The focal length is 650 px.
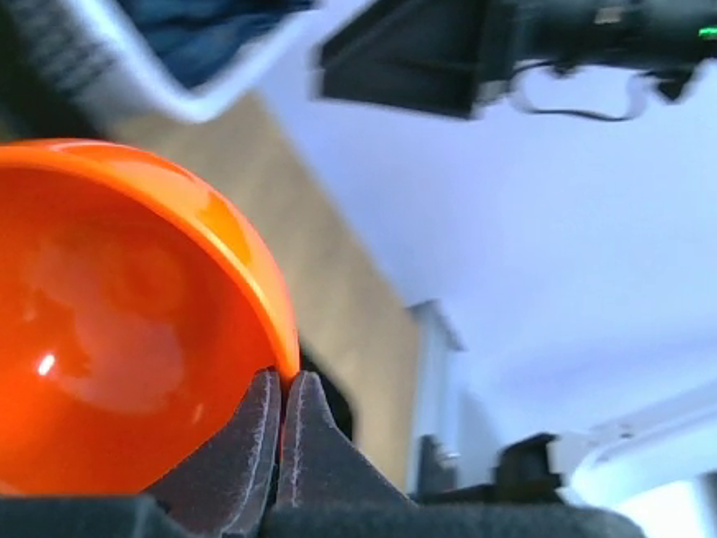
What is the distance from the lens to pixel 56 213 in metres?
0.158

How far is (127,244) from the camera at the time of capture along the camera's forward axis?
0.559 feet

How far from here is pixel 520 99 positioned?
0.701 metres

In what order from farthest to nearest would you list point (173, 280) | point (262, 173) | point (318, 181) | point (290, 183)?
1. point (318, 181)
2. point (290, 183)
3. point (262, 173)
4. point (173, 280)

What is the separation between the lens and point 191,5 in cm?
42.0

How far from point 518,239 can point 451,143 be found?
0.149 metres

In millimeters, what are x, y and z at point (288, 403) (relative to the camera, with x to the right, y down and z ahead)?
(-13, 25, 119)

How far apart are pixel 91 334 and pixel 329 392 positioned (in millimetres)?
275

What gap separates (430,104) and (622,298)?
584 mm

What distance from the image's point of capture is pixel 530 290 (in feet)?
2.740

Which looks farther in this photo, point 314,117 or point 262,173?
point 314,117

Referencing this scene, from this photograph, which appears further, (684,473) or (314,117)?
(314,117)

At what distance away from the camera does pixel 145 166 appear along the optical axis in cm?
13.2

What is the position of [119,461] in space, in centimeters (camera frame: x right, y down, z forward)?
(-6.5, 5.2, 16.8)

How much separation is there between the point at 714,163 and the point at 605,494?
0.386 meters

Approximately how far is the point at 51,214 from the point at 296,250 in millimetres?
460

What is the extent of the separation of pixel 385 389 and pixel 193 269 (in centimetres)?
51.1

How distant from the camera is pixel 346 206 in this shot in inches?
31.67

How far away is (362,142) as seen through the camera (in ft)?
2.467

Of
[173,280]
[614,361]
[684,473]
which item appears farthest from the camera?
[614,361]

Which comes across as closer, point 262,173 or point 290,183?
point 262,173

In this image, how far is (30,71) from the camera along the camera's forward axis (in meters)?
0.324

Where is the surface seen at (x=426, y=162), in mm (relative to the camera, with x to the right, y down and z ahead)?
(77, -122, 757)
